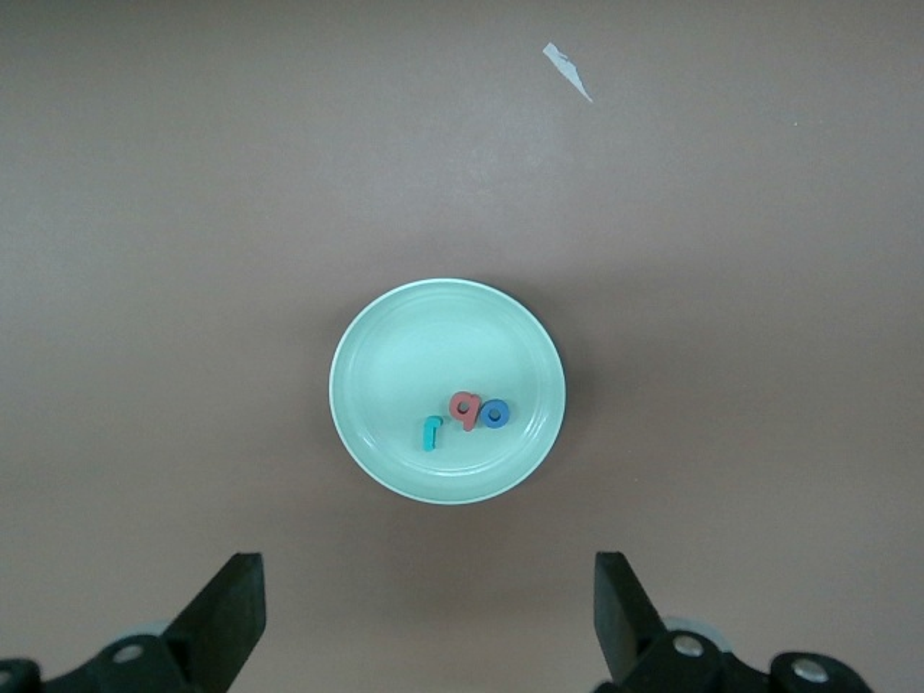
The green plate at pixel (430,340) — depth?
[a] 96.1 cm [b] 47.7 cm
Answer:
[b]
Which way, up or down in the wrist camera picture, should the jaws move so they point straight at the green plate?
[a] down [b] up
Answer:
[b]
Is the green plate found on the right side of the jaws from the camera's view?
[a] No [b] Yes
Answer:
[a]
